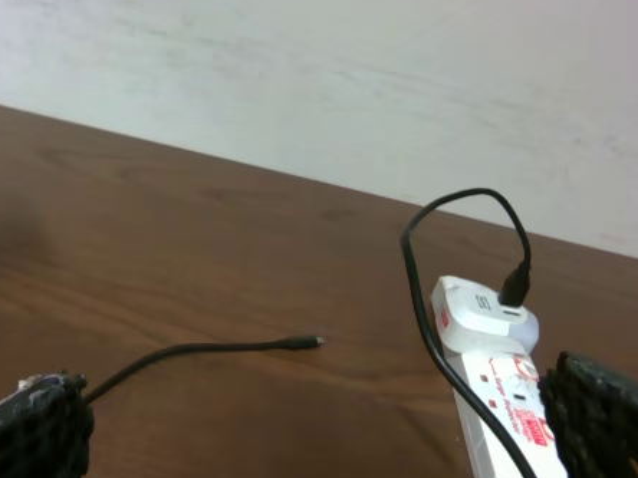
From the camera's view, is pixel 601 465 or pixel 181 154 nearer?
pixel 601 465

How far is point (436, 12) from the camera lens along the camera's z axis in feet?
1.709

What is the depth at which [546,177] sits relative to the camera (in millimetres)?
604

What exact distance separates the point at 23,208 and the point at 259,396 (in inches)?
11.40

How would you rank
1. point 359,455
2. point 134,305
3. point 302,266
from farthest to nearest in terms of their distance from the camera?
1. point 302,266
2. point 134,305
3. point 359,455

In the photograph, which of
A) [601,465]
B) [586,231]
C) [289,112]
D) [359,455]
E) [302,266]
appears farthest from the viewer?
[586,231]

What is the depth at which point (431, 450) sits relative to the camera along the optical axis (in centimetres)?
29.3

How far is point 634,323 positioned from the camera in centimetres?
49.3

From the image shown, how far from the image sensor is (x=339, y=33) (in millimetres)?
539

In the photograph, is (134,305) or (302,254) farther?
(302,254)

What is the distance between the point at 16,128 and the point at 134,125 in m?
0.138

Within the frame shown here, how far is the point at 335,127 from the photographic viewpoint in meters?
0.592

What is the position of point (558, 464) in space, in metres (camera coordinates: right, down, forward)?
(0.043, 0.041, 0.086)

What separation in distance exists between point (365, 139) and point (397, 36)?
126 mm

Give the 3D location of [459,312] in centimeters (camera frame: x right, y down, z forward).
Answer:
(10.3, 5.4, 34.7)

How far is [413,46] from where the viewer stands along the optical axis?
540 millimetres

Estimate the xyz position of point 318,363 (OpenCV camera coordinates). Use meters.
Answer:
(-0.001, 0.089, 0.332)

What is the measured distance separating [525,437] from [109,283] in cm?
30.7

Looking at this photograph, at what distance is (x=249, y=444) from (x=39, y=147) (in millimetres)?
440

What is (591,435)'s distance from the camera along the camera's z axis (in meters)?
0.079

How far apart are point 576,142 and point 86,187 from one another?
0.569 m

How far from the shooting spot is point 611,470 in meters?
0.076

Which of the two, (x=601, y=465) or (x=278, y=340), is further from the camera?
(x=278, y=340)
